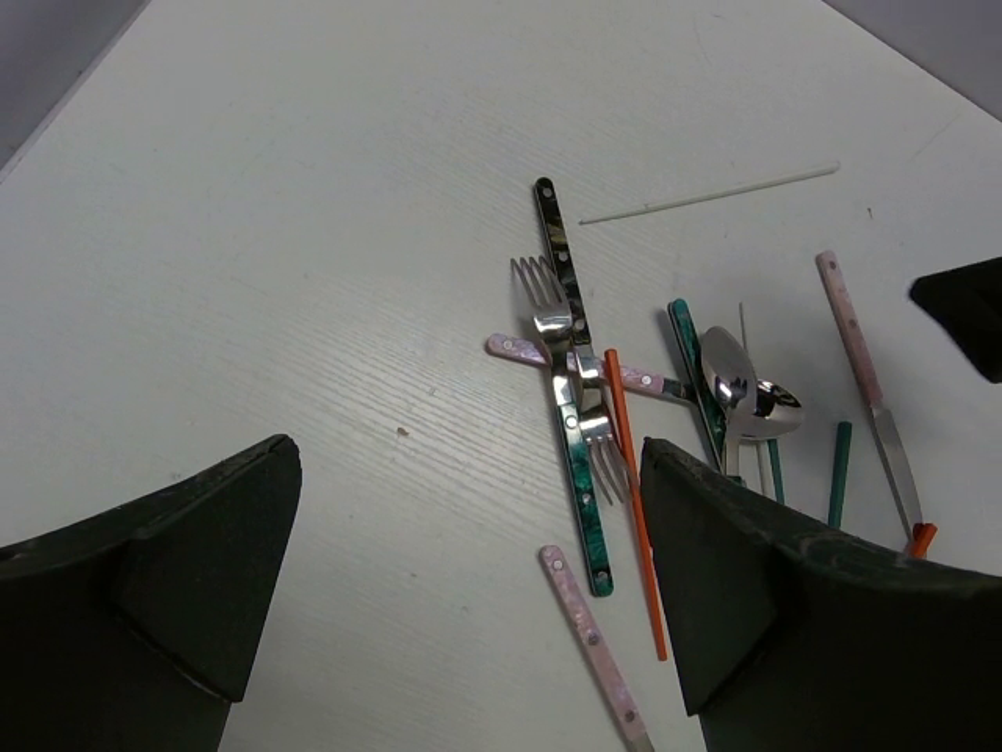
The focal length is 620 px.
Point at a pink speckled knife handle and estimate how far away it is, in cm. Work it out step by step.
Location: (847, 320)
Endpoints: (823, 252), (876, 406)
Size in pixels = sqrt((876 - 823)^2 + (406 - 252)^2) = 163 px
True size: about 11.8 cm
Depth = focal length * true size / size in pixels = 620 * 11.8 / 163 = 44.9 cm
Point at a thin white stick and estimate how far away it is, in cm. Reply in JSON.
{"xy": [825, 168], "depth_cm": 47.5}
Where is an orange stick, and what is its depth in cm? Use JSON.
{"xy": [614, 376], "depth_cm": 37.7}
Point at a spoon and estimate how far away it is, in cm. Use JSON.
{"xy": [728, 368], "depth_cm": 39.2}
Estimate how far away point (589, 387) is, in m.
0.370
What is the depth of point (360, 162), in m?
0.376
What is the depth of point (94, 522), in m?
0.092
